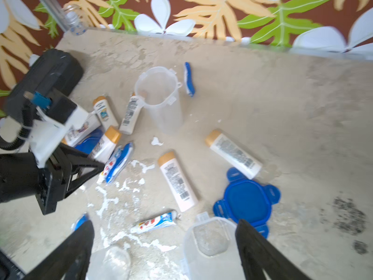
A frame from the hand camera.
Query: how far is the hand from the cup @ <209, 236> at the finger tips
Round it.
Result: 27cm
